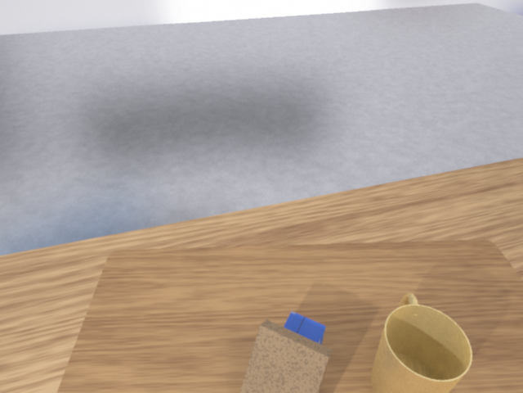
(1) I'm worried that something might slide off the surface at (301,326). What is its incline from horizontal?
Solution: 0 degrees
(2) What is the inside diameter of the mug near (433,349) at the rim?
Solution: 0.081 m
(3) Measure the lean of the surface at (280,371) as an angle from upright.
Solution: 36 degrees
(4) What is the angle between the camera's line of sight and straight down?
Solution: 51 degrees
